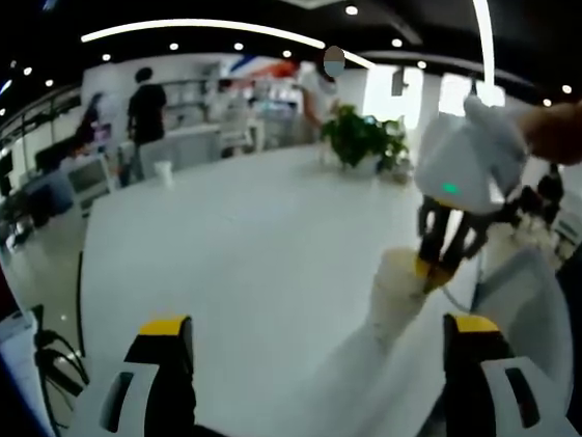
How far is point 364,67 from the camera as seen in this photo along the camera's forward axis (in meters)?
4.68

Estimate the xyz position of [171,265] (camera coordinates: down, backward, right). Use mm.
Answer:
(94, -405, -250)

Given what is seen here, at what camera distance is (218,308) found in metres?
0.32

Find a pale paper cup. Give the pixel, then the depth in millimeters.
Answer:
(395, 292), 214 millimeters

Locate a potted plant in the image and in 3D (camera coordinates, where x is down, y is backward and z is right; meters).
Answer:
(362, 135), at (-0.316, -0.764, 0.265)

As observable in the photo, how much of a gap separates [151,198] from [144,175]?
28.3cm

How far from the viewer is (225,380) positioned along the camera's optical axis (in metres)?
0.22

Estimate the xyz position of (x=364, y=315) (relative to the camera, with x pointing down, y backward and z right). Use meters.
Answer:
(0.154, -0.315, 0.115)

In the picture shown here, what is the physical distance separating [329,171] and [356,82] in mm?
5605

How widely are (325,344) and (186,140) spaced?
1084 mm

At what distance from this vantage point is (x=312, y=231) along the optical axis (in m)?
0.53

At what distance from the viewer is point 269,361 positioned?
247 millimetres

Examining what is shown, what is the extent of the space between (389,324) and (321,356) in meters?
0.10

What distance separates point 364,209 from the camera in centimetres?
64.1

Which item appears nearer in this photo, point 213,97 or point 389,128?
point 389,128

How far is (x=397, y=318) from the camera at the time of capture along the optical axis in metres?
0.23

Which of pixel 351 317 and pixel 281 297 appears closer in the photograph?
pixel 351 317

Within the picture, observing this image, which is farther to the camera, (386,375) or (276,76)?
(276,76)

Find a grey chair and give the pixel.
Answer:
(524, 296)

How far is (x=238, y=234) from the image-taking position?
51.2cm
